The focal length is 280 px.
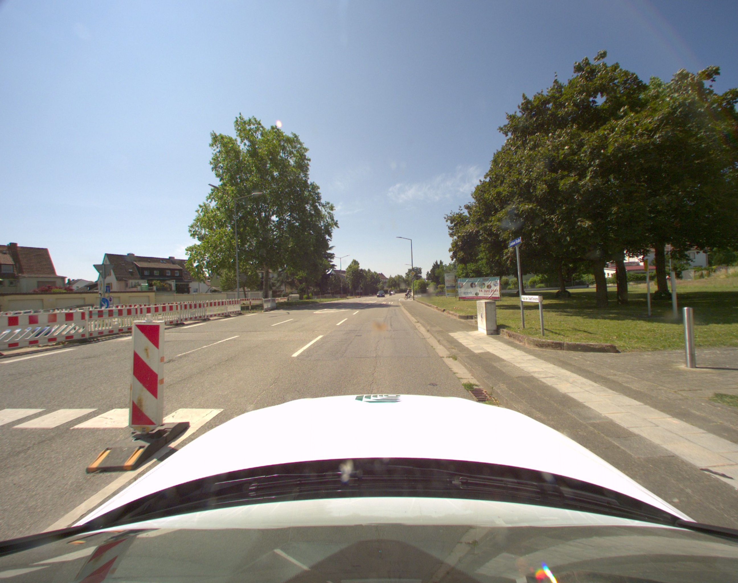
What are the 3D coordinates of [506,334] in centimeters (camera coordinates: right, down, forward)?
(365, 121, 758)

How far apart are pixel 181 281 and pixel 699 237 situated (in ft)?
261

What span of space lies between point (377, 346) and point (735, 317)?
10.4 meters

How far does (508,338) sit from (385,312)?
12.9 metres

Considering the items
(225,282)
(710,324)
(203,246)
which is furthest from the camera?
(225,282)

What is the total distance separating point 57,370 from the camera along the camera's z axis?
572 cm

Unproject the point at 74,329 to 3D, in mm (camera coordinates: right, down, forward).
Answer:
(-10235, 1330, 9417)

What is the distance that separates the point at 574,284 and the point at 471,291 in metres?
43.8

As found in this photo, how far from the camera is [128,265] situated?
58.0 metres

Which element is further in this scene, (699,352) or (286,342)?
(286,342)

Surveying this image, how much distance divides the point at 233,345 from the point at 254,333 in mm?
2377

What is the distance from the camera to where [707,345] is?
17.6 feet

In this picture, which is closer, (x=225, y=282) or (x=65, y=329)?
(x=65, y=329)

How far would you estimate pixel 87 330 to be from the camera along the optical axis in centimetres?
923

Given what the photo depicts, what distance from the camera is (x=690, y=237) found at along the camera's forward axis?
48.8 ft

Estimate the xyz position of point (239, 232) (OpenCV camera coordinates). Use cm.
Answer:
(-1310, -550, 2692)

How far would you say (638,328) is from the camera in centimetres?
692

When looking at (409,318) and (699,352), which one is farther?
(409,318)

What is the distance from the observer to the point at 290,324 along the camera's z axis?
13.0 m

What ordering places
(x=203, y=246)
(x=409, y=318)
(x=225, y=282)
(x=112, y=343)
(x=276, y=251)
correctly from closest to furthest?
(x=112, y=343)
(x=409, y=318)
(x=203, y=246)
(x=276, y=251)
(x=225, y=282)

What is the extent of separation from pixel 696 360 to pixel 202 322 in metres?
17.5

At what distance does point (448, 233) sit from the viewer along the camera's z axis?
670 inches

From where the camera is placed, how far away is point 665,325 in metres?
7.20
